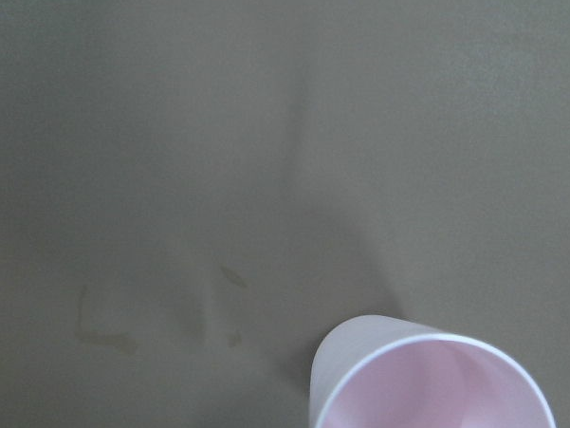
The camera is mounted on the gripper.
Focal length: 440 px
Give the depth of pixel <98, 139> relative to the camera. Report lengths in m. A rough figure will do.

Approximately 0.21 meters.

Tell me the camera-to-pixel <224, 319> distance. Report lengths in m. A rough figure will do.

Approximately 0.21 meters.

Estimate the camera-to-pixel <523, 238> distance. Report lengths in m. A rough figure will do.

Approximately 0.22 meters.

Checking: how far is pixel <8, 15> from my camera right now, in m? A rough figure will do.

Approximately 0.21 meters.

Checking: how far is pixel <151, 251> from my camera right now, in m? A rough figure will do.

Approximately 0.21 meters.

